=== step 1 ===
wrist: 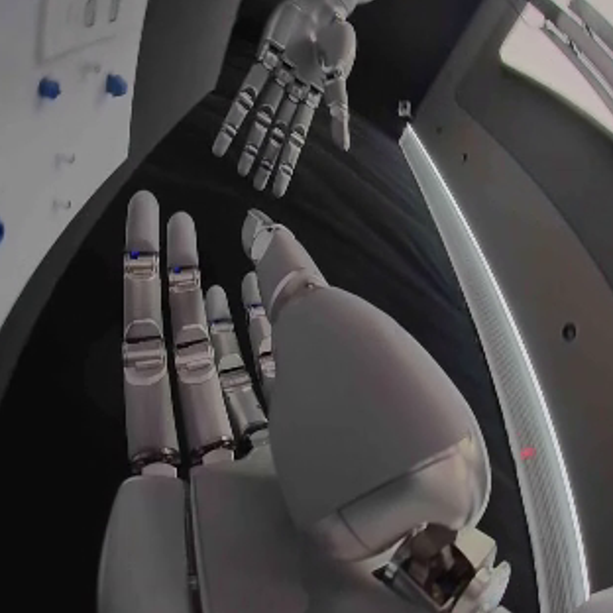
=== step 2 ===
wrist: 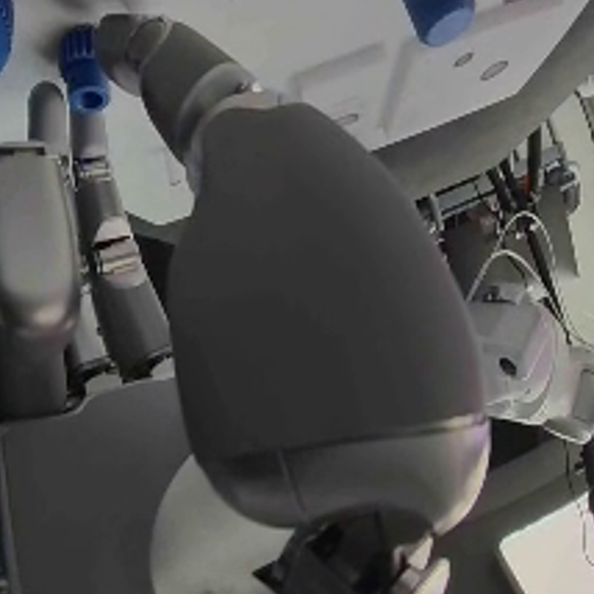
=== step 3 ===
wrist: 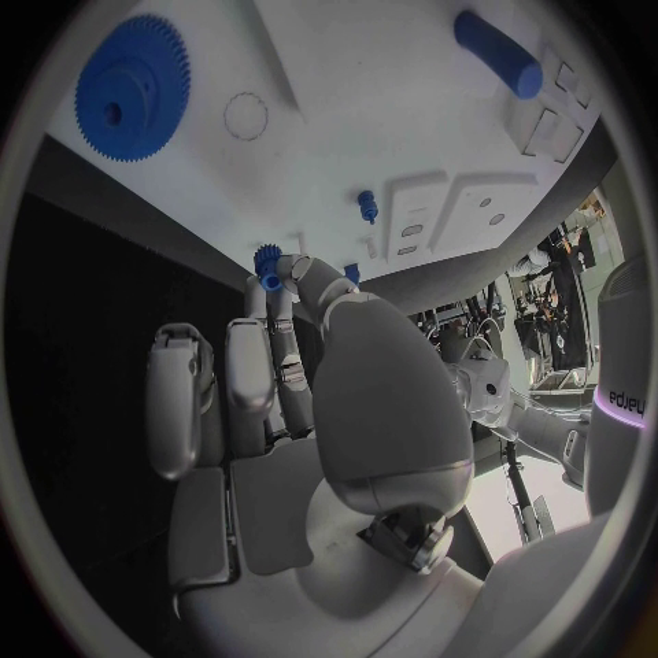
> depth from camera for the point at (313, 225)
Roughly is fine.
roughly 6 inches
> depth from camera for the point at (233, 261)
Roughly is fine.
roughly 7 inches
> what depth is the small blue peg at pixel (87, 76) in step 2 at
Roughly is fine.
roughly 4 inches
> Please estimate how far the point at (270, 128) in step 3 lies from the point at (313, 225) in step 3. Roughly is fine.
roughly 3 inches
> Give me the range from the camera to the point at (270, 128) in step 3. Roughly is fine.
roughly 3 inches
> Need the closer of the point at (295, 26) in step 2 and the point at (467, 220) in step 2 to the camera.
the point at (295, 26) in step 2
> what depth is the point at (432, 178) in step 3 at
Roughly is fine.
roughly 4 inches
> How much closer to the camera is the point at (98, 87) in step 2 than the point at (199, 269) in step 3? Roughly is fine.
3 inches
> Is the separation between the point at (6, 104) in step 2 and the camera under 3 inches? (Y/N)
N
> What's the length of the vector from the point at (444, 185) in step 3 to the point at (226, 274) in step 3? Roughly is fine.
roughly 9 inches
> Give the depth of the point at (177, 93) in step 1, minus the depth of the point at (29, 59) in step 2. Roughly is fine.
14 inches
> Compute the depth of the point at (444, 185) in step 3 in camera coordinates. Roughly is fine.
roughly 5 inches
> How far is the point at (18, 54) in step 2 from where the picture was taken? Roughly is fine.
roughly 4 inches
